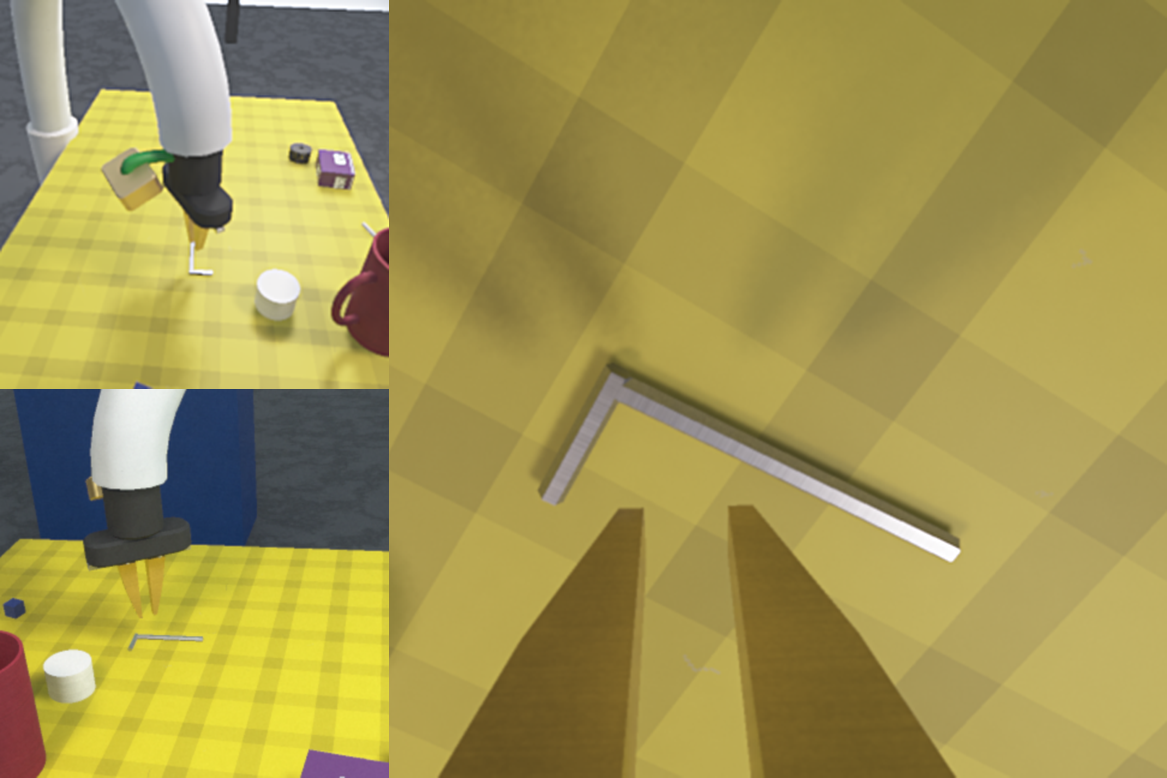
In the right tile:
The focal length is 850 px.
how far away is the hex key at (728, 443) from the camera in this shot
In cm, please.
15.4 cm.
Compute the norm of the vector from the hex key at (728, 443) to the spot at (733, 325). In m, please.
0.022 m.
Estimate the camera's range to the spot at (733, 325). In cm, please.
15.1 cm.
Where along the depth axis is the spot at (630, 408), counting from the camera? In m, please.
0.151 m.
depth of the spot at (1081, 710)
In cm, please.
19.5 cm.
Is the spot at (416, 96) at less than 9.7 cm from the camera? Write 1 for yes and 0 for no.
0
